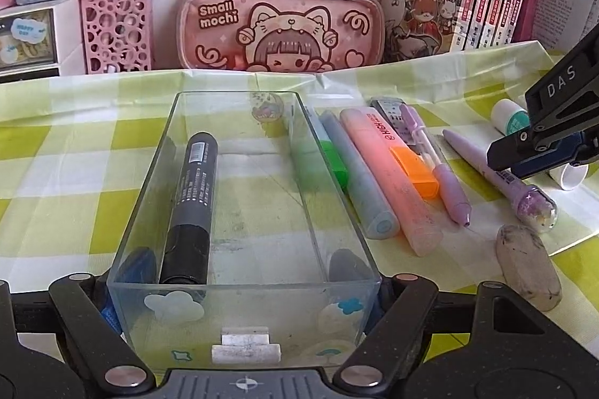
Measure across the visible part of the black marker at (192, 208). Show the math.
Real size ≈ 1.6 cm
Opposite edges: (174, 207), (211, 210)
Size in pixels = sqrt((211 - 174)^2 + (210 - 207)^2) = 37 px
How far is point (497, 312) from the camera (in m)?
0.076
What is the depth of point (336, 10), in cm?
38.2
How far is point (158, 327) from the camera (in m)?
0.097
